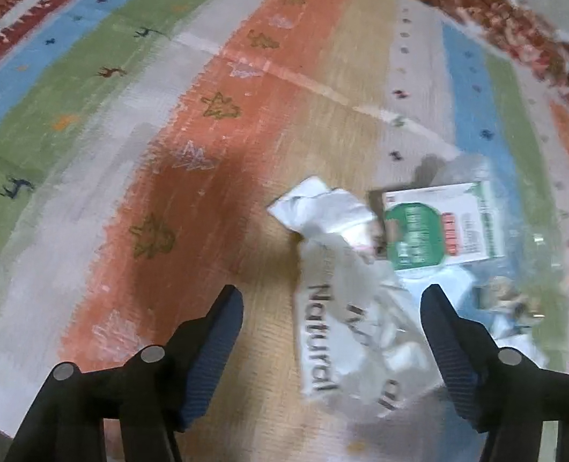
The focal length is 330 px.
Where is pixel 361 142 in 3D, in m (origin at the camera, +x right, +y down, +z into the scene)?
(0.082, -0.095, 0.337)

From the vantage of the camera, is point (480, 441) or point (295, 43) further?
point (295, 43)

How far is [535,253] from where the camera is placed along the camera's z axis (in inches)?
13.32

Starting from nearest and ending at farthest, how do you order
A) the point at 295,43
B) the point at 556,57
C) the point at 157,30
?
the point at 157,30, the point at 295,43, the point at 556,57

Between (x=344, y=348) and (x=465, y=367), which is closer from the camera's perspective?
(x=465, y=367)

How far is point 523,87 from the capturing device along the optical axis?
1.759 feet

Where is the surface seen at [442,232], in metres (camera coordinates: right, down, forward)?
(0.131, 0.002, 0.252)

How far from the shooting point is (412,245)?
0.26m

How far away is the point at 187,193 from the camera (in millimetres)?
266

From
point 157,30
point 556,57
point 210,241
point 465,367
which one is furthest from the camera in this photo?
point 556,57

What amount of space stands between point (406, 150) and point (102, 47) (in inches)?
15.35

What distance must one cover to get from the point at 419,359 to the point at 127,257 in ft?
0.74

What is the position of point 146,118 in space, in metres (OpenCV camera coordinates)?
(-0.137, -0.105, 0.286)

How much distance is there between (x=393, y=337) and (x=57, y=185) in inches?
11.60

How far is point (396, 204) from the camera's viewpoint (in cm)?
27.0

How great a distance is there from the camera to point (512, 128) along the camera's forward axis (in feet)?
1.43

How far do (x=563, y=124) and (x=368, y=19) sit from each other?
536 mm

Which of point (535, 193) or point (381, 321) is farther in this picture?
point (535, 193)

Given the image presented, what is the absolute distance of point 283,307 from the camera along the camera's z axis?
0.809 feet

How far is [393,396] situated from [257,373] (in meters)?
0.10

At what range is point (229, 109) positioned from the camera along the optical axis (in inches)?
12.36

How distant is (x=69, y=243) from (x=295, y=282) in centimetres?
18.6

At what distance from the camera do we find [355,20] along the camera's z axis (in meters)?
0.44
